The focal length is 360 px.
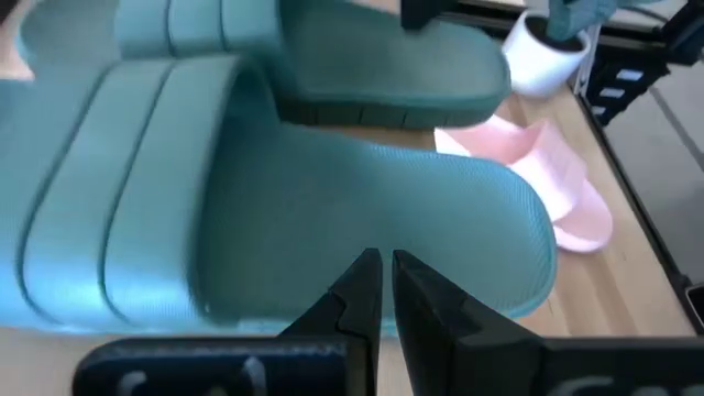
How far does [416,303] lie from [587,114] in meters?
0.561

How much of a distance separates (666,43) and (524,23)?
0.337m

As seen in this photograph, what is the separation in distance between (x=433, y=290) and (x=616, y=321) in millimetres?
371

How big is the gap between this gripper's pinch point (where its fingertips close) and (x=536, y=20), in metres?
0.496

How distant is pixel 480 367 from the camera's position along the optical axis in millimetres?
50

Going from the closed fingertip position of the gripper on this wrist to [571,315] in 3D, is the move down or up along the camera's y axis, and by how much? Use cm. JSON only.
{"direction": "down", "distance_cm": 9.0}

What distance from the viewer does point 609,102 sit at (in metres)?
0.663

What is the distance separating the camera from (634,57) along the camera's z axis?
1.913 ft

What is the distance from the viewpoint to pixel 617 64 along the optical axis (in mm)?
593

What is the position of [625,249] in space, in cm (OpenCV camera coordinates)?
(30.0, 5.2, 39.1)

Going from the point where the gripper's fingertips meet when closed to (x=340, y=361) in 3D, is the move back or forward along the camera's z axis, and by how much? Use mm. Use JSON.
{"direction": "back", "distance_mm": 75}

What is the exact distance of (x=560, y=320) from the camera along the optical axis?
33.6cm

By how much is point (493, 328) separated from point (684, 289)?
0.445 metres

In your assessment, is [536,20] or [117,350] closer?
[117,350]

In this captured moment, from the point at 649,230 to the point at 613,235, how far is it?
0.054 meters

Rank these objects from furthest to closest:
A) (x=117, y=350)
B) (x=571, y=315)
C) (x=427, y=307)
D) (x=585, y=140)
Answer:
(x=585, y=140)
(x=571, y=315)
(x=427, y=307)
(x=117, y=350)

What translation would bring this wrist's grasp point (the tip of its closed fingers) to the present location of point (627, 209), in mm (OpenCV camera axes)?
(317, -10, 314)

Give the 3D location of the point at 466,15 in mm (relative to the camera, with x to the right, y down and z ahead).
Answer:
(166, -277, 526)

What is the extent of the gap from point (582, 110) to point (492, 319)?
0.574m

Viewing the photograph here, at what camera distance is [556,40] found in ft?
1.496

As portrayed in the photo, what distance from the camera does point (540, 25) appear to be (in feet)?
1.525

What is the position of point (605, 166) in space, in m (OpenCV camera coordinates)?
(0.325, -0.046, 0.458)

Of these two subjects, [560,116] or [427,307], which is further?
[560,116]

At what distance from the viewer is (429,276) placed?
0.084 meters

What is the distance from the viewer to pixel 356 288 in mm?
76

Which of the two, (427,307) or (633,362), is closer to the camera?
(633,362)

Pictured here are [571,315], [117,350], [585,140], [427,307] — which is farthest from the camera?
[585,140]
